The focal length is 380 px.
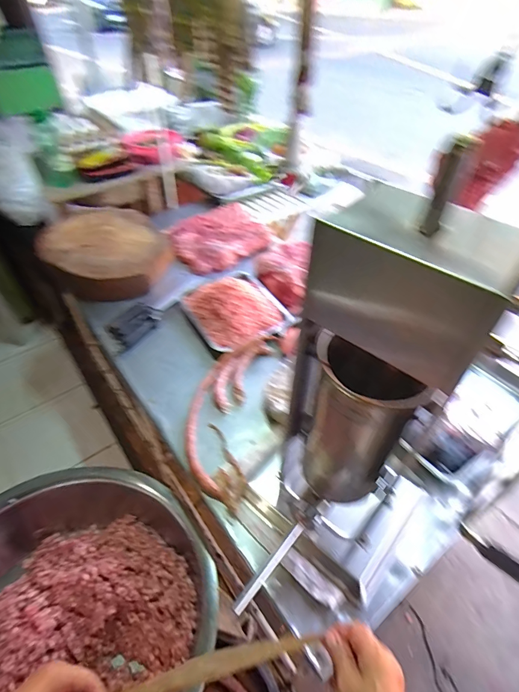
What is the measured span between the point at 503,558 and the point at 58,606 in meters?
0.816

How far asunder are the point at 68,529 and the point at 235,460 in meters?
0.483

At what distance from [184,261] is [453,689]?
156.4cm

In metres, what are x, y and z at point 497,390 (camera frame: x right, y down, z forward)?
(0.487, 0.092, 0.782)

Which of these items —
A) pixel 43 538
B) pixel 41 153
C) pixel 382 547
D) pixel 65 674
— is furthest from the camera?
pixel 41 153

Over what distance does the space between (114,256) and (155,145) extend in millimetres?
564

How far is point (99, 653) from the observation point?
77.8 cm

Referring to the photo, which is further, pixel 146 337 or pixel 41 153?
pixel 41 153

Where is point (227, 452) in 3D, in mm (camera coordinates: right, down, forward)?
(-70, 232, 829)

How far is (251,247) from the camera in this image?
137.7cm

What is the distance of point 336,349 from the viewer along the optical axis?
551mm

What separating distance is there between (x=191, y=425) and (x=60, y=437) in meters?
1.059

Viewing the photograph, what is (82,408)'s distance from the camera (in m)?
1.657

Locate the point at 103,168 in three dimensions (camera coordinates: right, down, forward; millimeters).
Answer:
(-585, -666, 1429)

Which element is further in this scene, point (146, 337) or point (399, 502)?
point (146, 337)

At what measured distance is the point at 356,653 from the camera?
15.24 inches

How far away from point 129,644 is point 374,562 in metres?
0.532

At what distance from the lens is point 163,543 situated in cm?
90.2

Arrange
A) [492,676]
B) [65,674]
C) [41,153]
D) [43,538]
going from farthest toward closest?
1. [41,153]
2. [492,676]
3. [43,538]
4. [65,674]

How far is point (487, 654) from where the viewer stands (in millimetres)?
1164

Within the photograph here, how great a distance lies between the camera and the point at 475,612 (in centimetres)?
121.5

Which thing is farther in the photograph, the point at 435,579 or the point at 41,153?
the point at 41,153

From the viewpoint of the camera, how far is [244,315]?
3.474ft
